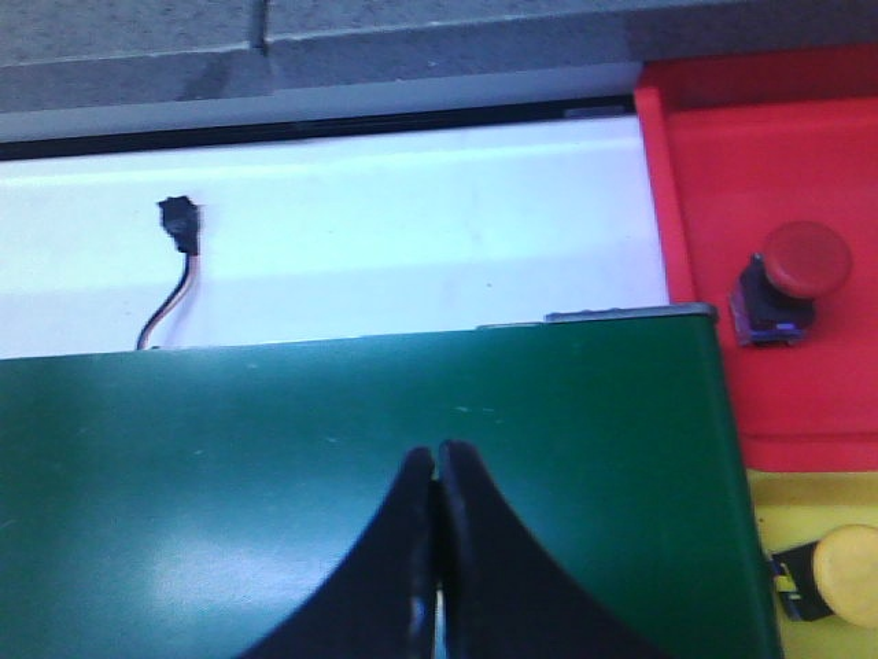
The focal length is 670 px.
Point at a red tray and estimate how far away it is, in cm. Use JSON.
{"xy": [700, 177], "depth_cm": 41.3}
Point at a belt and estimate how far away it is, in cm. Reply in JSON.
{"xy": [206, 452], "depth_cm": 31.2}
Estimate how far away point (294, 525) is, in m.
0.29
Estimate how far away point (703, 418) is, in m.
0.29
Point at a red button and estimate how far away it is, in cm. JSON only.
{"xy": [803, 261], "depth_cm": 30.5}
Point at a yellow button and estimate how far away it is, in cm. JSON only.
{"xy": [845, 573], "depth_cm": 25.5}
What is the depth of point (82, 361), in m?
0.34
